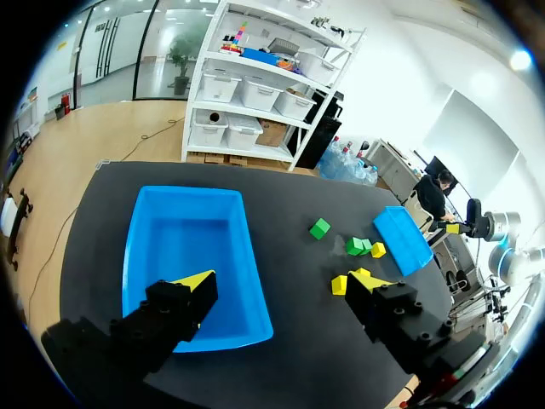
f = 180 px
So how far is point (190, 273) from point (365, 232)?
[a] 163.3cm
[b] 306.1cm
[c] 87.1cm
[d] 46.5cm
[d] 46.5cm

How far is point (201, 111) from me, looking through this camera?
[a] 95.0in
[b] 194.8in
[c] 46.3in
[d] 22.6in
[c] 46.3in

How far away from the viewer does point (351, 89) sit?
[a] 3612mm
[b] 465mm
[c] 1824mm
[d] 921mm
[c] 1824mm

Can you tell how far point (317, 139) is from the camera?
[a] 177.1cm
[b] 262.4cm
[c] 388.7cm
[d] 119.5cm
[a] 177.1cm

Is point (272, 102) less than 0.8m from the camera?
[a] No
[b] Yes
[a] No

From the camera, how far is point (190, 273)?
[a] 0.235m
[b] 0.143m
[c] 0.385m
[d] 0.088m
[a] 0.235m

